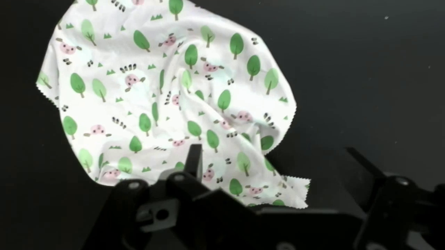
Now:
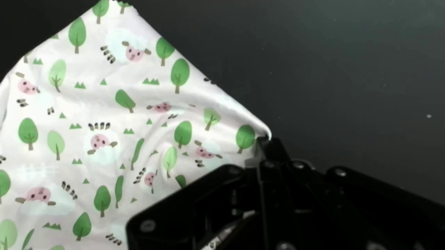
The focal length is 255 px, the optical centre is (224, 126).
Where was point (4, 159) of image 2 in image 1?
[67, 107]
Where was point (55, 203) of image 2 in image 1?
[111, 134]
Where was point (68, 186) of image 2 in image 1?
[117, 119]
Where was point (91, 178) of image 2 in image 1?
[133, 109]
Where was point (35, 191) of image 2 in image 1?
[95, 127]
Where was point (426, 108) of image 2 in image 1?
[383, 12]
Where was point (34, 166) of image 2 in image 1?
[88, 109]
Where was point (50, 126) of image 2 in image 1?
[92, 76]
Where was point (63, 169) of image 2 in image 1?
[110, 108]
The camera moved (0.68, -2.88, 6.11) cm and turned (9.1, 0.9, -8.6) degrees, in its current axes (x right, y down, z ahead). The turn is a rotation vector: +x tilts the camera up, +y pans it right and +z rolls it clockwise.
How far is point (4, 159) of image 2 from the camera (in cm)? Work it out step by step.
Same point in image 1: (67, 107)
Lens distortion: small
With the camera's turn undone = (67, 107) rotated by (-9.1, -0.9, 8.6) degrees = (64, 124)
Shift in x = 64 − 4 = 60 px
Pixels from centre = 64 − 224 = -160 px
Depth = (focal length × move right − pixels from centre × move ahead) ÷ shift = (255 × 0.68 − (-160) × 6.11) ÷ 60 = (173.4 − (-977.6)) ÷ 60 = 1151 ÷ 60 = 19.2 cm
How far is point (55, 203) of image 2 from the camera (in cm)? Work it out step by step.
Same point in image 1: (111, 134)
Lens distortion: small
With the camera's turn undone = (111, 134) rotated by (-9.1, -0.9, 8.6) degrees = (102, 157)
Shift in x = 102 − 55 = 47 px
Pixels from centre = 102 − 224 = -122 px
Depth = (focal length × move right − pixels from centre × move ahead) ÷ shift = (255 × 0.68 − (-122) × 6.11) ÷ 47 = (173.4 − (-745.42)) ÷ 47 = 918.82 ÷ 47 = 19.5 cm
